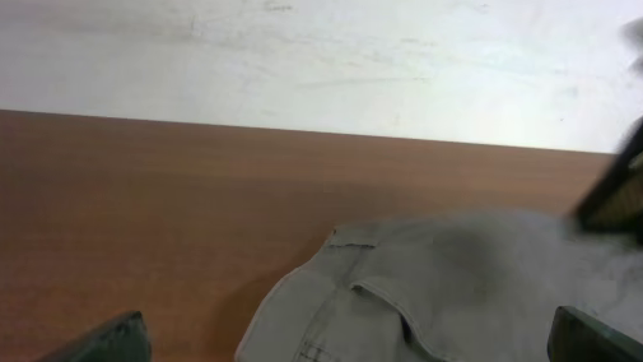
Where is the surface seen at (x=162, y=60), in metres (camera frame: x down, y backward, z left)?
(-0.162, -0.575, 0.213)

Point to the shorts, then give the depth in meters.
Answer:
[428, 311], 0.327 meters

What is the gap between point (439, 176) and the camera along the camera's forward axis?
538mm

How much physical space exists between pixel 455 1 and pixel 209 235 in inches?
16.88

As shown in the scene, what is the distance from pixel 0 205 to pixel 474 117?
592mm

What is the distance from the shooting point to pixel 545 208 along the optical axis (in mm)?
486

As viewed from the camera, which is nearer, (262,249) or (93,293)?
(93,293)

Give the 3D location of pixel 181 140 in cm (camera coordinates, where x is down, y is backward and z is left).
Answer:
(-5.3, -56.7, 18.5)

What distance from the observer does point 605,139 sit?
64.1 cm

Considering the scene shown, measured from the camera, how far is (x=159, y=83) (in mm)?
590

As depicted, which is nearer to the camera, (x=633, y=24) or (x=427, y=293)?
(x=427, y=293)

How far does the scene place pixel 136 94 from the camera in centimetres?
59.8

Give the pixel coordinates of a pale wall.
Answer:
(325, 42)

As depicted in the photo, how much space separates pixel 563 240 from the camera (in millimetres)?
428

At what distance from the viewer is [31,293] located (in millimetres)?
325

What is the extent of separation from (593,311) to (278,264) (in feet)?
0.923

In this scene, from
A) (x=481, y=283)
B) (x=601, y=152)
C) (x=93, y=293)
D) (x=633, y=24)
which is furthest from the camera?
(x=601, y=152)

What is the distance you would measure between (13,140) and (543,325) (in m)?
0.617

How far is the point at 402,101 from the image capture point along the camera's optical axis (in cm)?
60.5
